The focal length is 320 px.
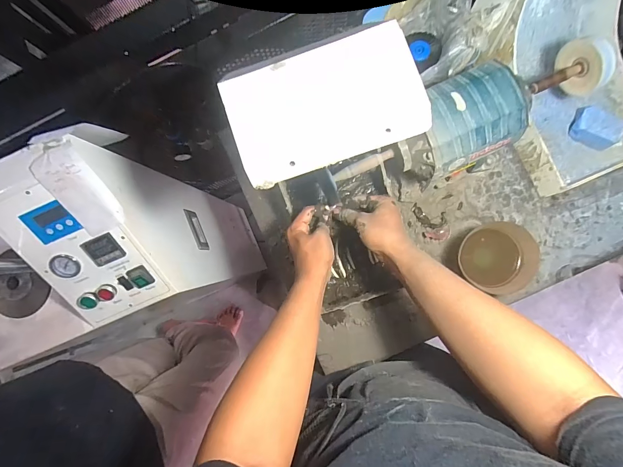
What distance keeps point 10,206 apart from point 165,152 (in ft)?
0.892

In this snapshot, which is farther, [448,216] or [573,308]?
[573,308]

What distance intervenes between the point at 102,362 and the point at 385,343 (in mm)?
607

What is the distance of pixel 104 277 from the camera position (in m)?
0.563

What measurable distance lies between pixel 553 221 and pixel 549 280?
0.110 metres

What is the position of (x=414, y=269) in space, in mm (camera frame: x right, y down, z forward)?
(138, 48, 431)

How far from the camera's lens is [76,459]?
479 mm

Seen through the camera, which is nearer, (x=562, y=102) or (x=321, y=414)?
(x=321, y=414)

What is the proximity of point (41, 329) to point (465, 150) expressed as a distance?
800mm

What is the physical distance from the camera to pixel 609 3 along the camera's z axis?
0.520 meters

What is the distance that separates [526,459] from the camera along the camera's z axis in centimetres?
24.0

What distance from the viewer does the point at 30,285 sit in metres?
0.619

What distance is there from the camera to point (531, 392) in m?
0.318

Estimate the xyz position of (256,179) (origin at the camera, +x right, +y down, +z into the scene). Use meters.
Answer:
(-0.056, -0.055, 0.330)

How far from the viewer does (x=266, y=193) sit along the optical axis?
647 mm

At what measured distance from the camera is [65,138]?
0.473 m

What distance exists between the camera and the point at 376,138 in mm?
327

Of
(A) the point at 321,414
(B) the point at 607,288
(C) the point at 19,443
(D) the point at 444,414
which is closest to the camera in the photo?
(D) the point at 444,414

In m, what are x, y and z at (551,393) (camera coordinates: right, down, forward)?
(0.227, 0.152, 0.306)

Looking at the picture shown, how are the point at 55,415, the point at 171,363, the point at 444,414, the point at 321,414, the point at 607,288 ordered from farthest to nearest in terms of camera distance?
1. the point at 607,288
2. the point at 171,363
3. the point at 55,415
4. the point at 321,414
5. the point at 444,414

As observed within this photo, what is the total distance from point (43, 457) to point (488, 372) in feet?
1.991

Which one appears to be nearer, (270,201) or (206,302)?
(270,201)

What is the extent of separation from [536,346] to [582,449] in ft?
0.289
